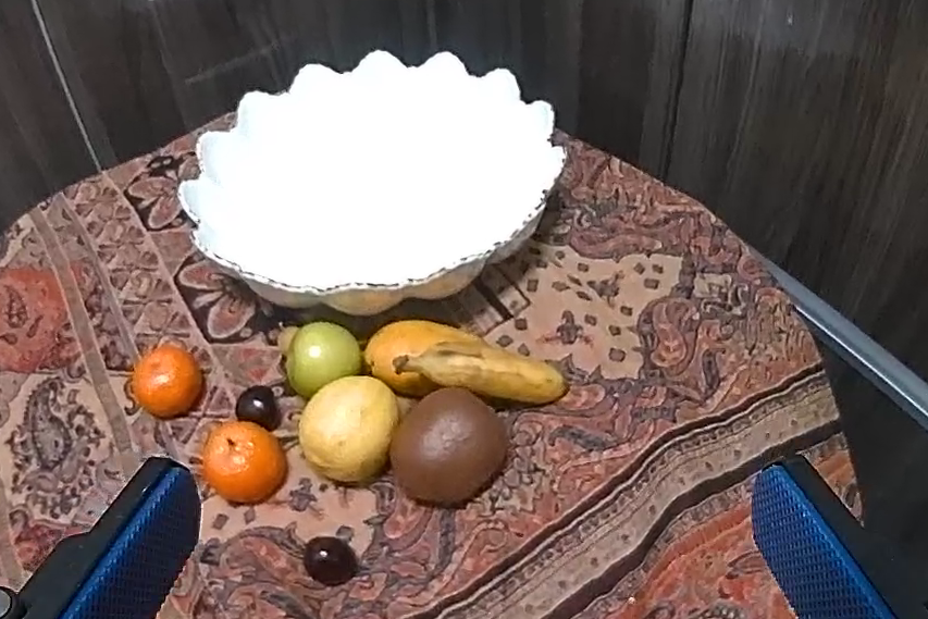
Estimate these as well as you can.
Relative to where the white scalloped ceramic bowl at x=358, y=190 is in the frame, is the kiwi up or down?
down
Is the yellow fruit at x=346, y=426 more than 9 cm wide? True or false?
false
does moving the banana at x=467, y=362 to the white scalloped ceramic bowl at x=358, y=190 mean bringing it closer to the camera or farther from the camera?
farther
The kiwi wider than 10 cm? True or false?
false
